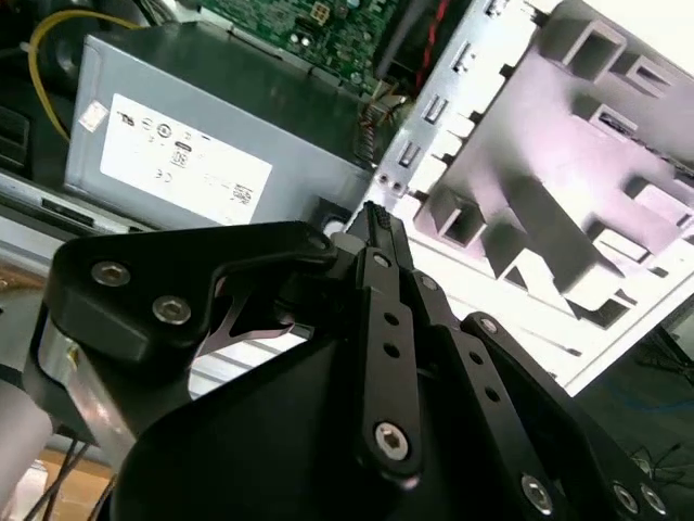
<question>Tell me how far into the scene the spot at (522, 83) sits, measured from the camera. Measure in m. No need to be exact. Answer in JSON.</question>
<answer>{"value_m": 0.32}</answer>
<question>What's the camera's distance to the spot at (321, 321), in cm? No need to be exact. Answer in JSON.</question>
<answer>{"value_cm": 12}</answer>
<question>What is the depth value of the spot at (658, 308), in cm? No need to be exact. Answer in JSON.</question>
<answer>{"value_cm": 43}</answer>
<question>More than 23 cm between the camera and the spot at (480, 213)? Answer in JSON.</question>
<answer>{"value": true}</answer>
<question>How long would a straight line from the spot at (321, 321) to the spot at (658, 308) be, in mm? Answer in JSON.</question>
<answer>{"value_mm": 457}</answer>
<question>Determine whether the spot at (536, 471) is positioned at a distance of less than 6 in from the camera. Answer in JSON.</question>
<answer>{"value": true}</answer>
